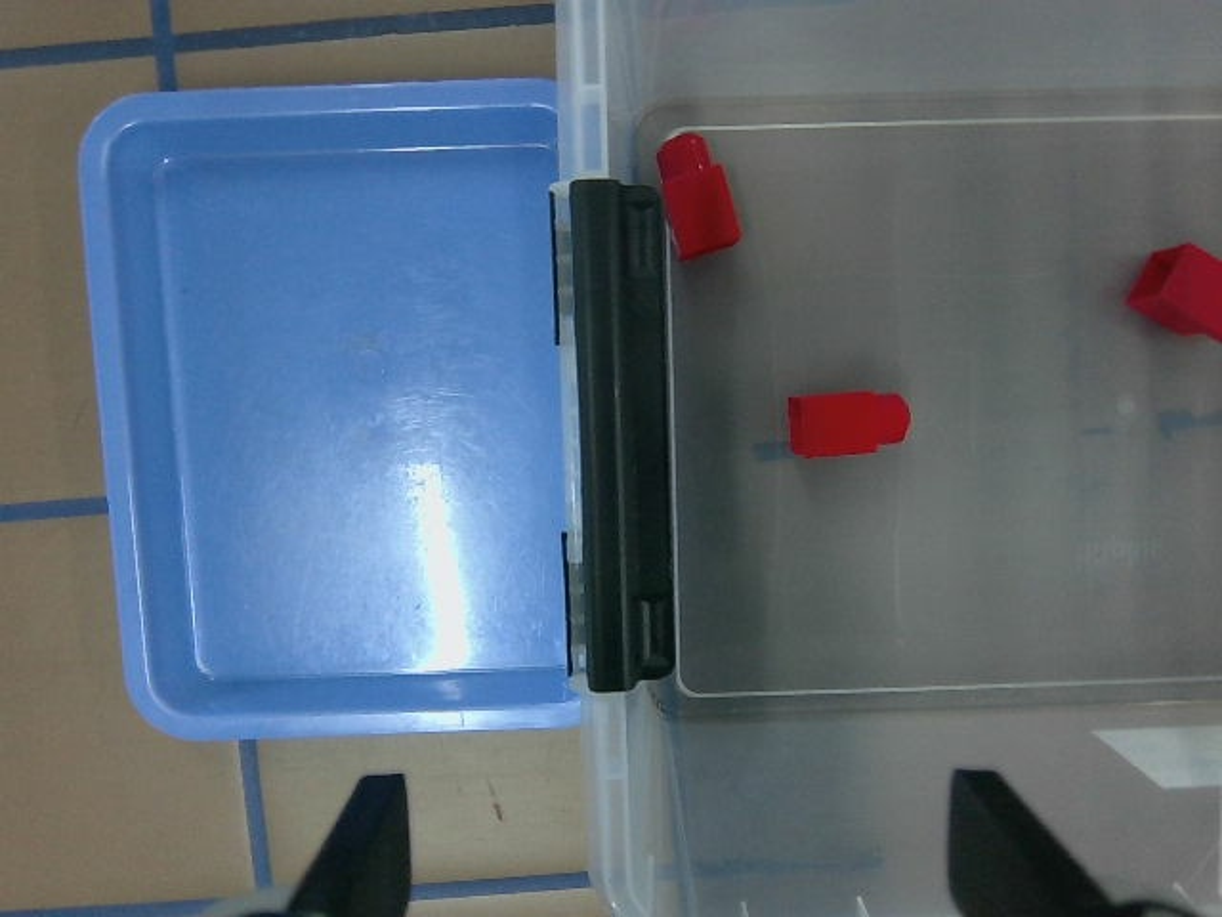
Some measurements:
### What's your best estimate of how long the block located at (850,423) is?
Best guess, 6.2 cm.

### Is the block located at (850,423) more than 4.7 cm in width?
no

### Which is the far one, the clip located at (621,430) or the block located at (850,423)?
Farther: the block

